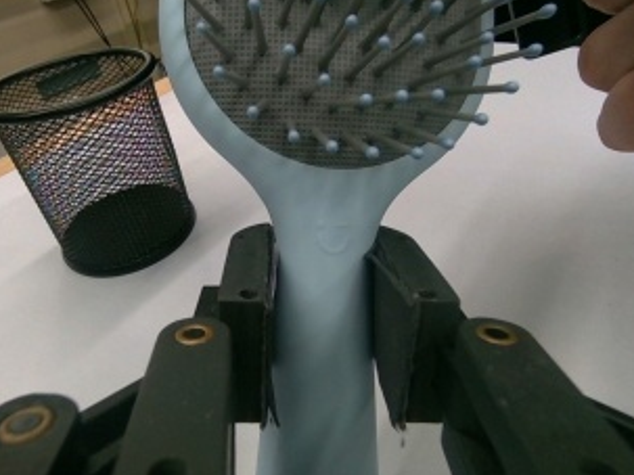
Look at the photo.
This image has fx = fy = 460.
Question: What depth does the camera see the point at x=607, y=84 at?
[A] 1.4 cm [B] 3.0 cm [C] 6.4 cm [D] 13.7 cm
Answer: [D] 13.7 cm

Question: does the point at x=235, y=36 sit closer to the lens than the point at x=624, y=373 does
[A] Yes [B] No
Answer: [A] Yes

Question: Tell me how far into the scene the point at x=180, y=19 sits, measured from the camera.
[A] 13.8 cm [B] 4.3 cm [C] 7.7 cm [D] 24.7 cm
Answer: [C] 7.7 cm

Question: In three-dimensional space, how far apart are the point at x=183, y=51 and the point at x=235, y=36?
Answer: 1.0 cm

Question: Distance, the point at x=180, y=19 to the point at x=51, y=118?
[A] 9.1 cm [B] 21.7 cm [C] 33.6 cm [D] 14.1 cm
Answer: [D] 14.1 cm

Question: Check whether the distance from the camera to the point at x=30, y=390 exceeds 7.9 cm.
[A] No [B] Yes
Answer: [B] Yes

